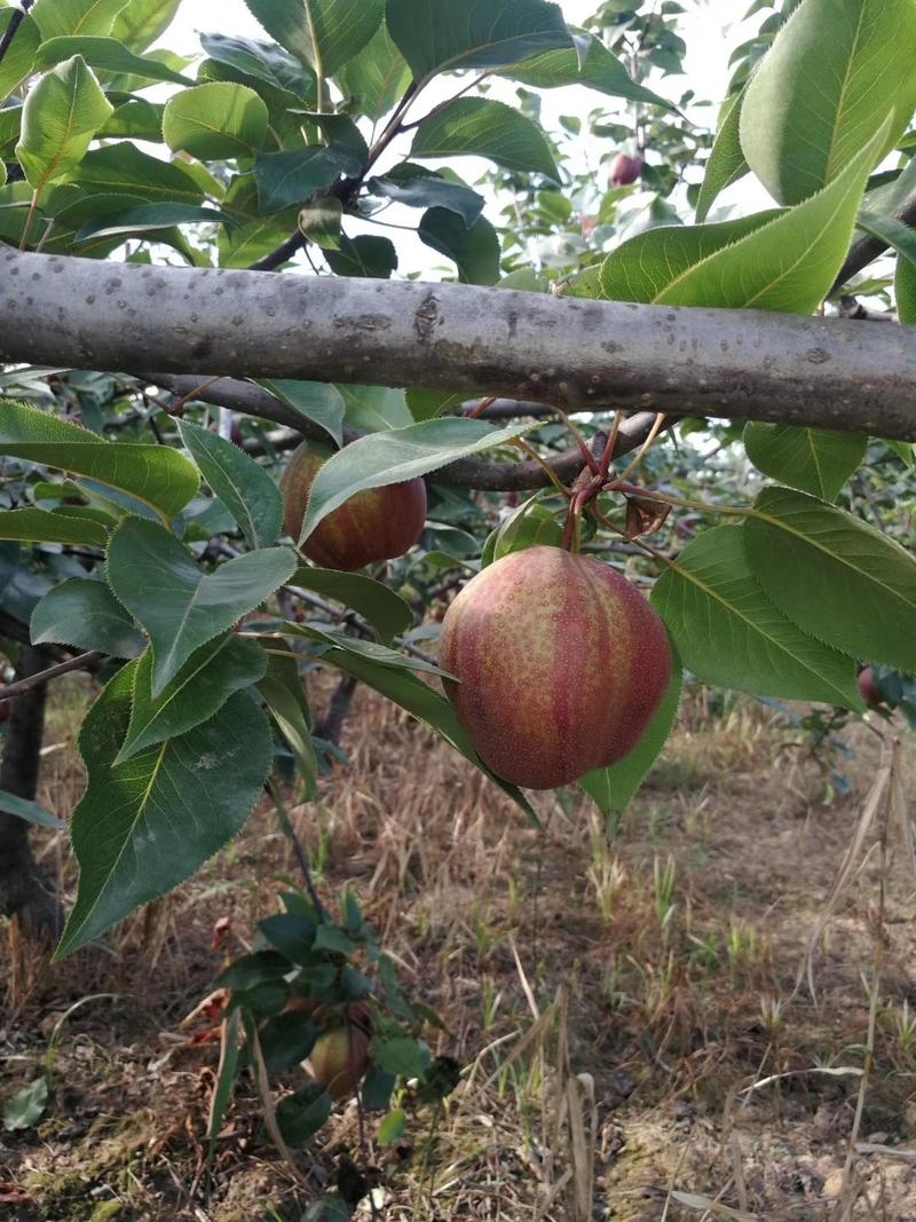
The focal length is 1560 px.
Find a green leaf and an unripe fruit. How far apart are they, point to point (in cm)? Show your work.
Green leaf: pixel (158, 804), depth ≈ 50.0 cm
Unripe fruit: pixel (552, 667), depth ≈ 51.9 cm
Offset across the image ≈ 13.5 cm
Depth offset = 51.9 - 50.0 = 1.9 cm
Straight-line distance = √(offset across the image² + depth offset²) = √(13.5² + 1.9²) = 13.6 cm
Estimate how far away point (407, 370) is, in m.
0.458
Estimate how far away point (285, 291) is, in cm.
46.5
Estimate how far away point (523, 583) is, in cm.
52.5
